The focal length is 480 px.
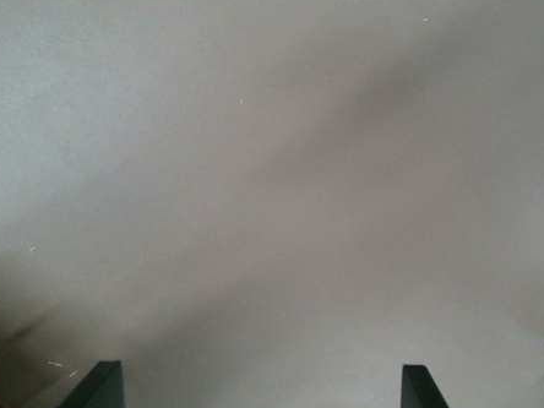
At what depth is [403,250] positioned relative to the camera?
0.58m

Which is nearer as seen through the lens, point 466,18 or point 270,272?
point 466,18

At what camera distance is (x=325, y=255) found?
56.8 centimetres

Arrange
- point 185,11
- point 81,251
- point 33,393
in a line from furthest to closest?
point 33,393 > point 81,251 > point 185,11

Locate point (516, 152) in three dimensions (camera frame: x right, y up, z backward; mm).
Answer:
(292, 62, -549)

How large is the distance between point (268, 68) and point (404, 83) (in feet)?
0.49

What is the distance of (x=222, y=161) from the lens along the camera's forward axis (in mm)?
517

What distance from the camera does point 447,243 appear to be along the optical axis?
58.0 cm

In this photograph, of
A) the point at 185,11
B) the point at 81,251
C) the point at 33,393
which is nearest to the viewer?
the point at 185,11

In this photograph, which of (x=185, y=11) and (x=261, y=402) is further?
(x=261, y=402)

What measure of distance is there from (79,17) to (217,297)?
33.2 cm

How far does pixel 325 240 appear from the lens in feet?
1.84

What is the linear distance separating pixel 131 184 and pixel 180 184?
0.05 m

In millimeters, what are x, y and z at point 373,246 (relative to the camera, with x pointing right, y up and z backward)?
(123, -52, -571)

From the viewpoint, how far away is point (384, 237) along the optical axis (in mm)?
569

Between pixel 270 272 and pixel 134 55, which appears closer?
pixel 134 55

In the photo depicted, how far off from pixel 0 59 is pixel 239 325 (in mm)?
382

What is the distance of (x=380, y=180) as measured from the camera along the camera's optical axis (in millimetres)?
544

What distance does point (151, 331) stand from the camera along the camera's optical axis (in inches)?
22.75

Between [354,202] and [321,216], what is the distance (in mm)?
42

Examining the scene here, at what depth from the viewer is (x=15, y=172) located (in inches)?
19.69

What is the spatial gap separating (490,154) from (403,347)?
27.5cm

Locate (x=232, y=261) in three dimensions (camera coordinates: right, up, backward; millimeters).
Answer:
(-46, -67, -558)
